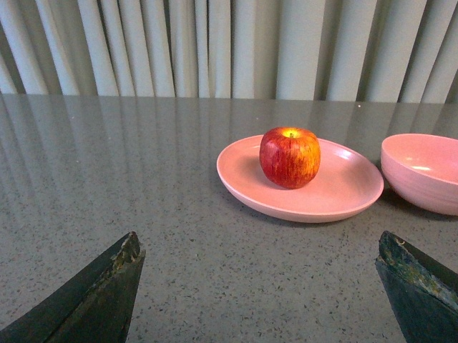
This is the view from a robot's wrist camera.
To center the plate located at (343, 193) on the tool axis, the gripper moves 12.6 centimeters right and 11.5 centimeters down.
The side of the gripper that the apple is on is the right.
